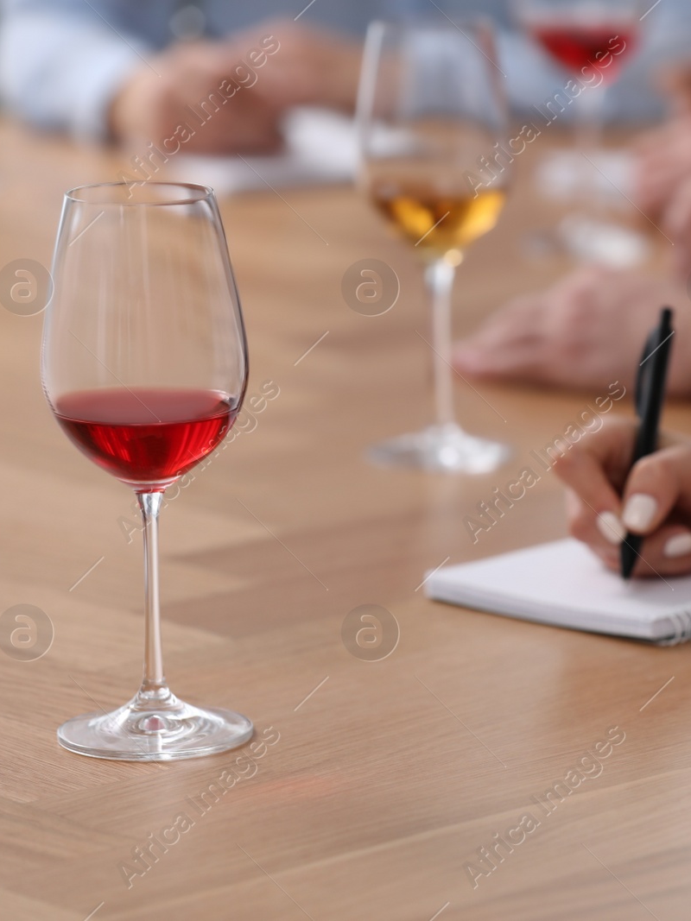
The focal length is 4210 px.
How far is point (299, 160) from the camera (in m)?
3.227
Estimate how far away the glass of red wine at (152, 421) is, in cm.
164.5
